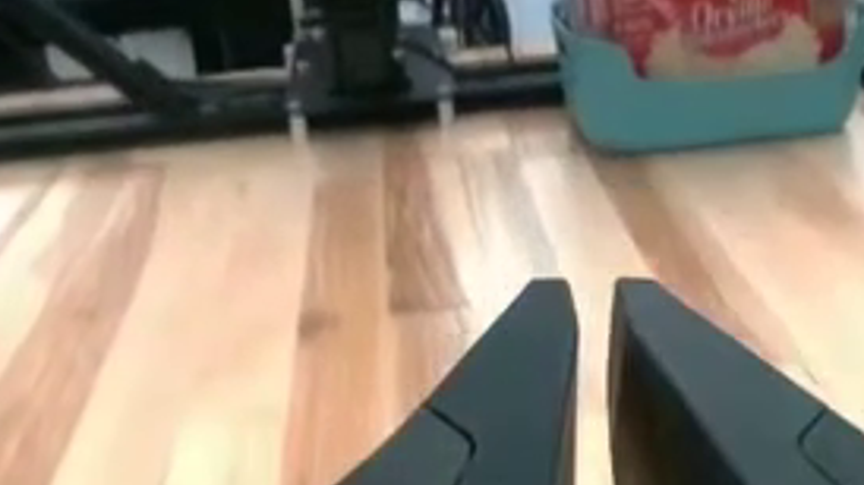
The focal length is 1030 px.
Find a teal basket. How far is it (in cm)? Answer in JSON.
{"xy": [641, 114], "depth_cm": 64.6}
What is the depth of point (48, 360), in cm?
46.9
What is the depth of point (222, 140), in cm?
73.8
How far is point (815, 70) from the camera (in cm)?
65.1
